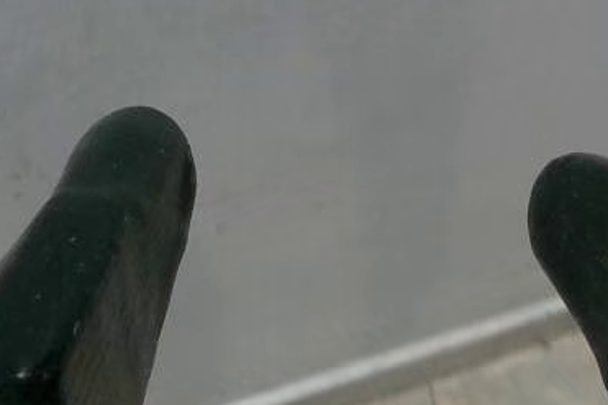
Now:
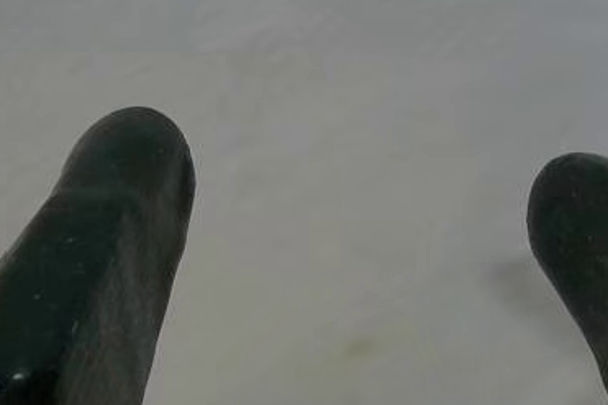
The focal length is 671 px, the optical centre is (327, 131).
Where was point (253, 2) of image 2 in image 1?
out of view
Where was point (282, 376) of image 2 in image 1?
[161, 19]
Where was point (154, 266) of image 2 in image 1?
on the gripper
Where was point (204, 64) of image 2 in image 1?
out of view
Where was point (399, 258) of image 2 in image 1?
out of view
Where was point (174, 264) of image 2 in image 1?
on the gripper
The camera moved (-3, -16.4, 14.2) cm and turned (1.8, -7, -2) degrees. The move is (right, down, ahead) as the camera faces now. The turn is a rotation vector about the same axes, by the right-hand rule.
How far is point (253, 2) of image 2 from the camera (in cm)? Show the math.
Same point in image 1: out of view, so can't triangulate
Estimated depth ≈ 17.3 cm
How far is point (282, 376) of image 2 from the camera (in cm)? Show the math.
Same point in image 1: (161, 19)
Lens distortion: small
Corrected for the turn = (161, 19) rotated by (-1.8, 7, 2) degrees = (250, 39)
Parallax in y = 39 − 376 = -337 px
Pixels from centre = 39 − 131 = -92 px
Depth = (focal length × move down − pixels from centre × move ahead) ÷ parallax = (671 × (-16.4) − (-92) × 14.2) ÷ (-337) = (-11004.4 − (-1306.4)) ÷ (-337) = -9698 ÷ (-337) = 28.8 cm
